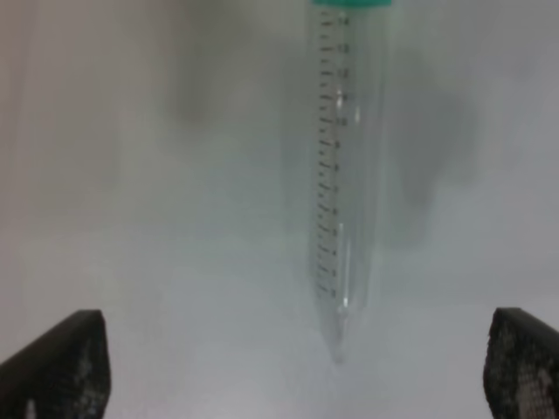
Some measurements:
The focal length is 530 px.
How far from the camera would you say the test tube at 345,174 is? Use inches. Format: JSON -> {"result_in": 6.5}
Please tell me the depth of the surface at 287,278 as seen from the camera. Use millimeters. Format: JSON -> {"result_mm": 174}
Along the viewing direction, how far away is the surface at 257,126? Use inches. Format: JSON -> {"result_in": 6.4}
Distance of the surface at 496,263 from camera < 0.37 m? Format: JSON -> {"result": true}
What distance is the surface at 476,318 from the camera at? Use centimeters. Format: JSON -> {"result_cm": 17.1}
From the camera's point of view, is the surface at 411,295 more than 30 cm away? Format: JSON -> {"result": false}
